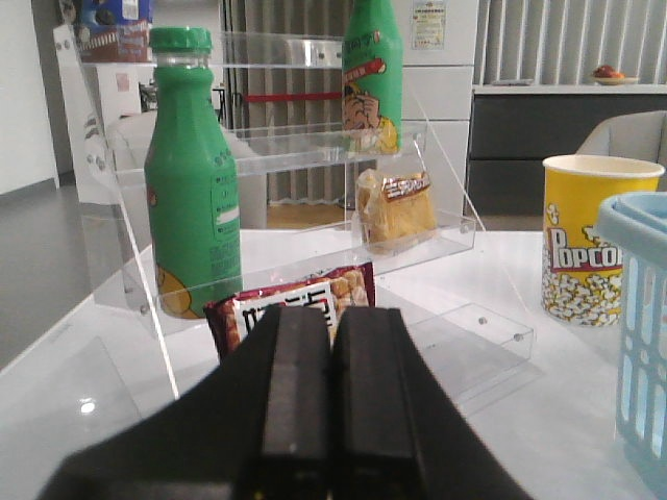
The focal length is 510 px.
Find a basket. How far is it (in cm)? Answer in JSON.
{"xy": [633, 218], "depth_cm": 33.4}
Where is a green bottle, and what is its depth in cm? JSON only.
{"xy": [191, 166], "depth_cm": 35.6}
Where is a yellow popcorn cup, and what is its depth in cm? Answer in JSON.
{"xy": [582, 266], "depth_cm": 56.6}
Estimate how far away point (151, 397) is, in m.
0.462
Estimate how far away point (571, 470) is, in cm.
37.6
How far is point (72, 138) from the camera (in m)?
0.480
